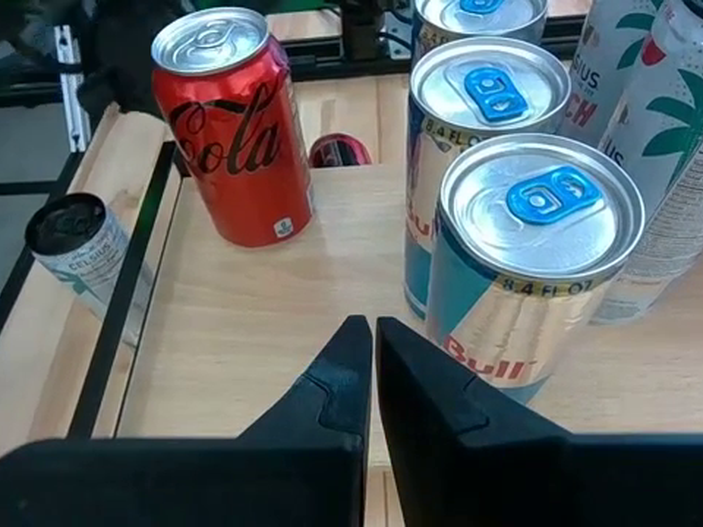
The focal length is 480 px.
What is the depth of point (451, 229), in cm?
12.5
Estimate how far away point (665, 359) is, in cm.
23.2
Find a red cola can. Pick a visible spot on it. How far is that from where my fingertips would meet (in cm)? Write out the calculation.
Where the fingertips would meet: pixel (380, 340), depth ≈ 10.9 cm
Red cola can: pixel (223, 87), depth ≈ 20.5 cm
Forward = object depth − fingertip depth = 20.5 − 10.9 = 9.6 cm
Right of the fingertips ≈ -5.9 cm
Down from the fingertips ≈ -9.3 cm
Total distance = √(forward² + right² + down²) = √(9.6² + (-5.9)² + (-9.3)²) = 14.6 cm
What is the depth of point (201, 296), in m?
0.282
